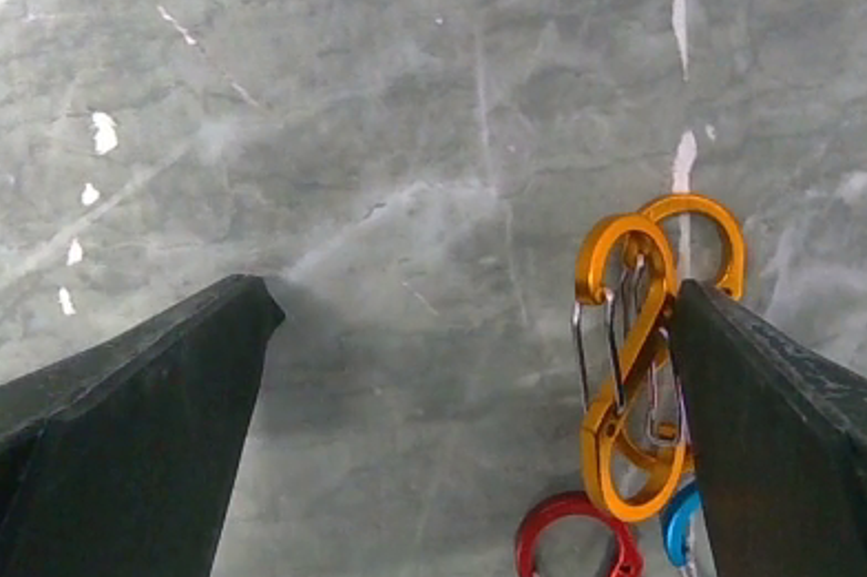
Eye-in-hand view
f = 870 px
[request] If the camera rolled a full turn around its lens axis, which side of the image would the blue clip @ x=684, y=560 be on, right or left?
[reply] Right
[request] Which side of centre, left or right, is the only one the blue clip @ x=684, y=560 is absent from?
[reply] Left
